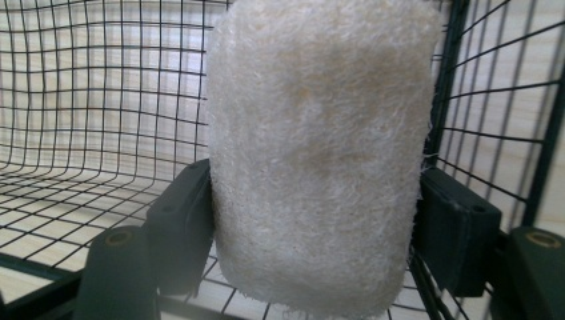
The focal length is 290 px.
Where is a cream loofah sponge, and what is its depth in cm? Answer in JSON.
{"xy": [320, 154], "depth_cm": 6.3}
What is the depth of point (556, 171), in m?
0.128
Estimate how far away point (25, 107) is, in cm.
19.5
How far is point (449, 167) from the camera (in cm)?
13.8
